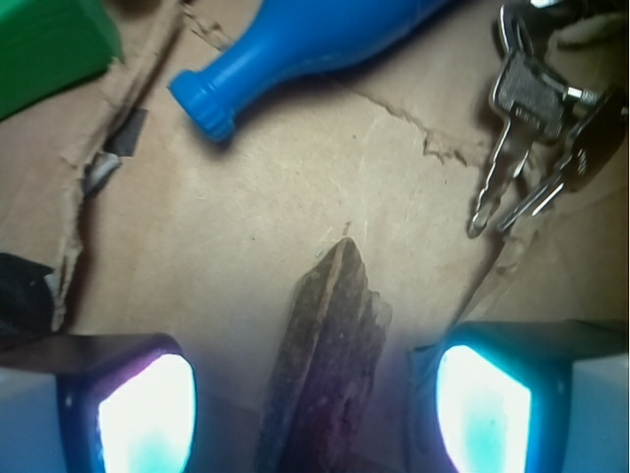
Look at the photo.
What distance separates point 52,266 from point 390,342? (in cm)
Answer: Approximately 9.1 centimeters.
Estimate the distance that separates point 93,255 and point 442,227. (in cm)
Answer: Approximately 9.5 centimeters.
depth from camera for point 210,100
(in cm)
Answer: Approximately 7.2 centimeters.
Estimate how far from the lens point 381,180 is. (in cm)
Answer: Approximately 8.8 centimeters.
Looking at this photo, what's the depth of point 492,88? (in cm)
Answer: Approximately 8.3 centimeters.
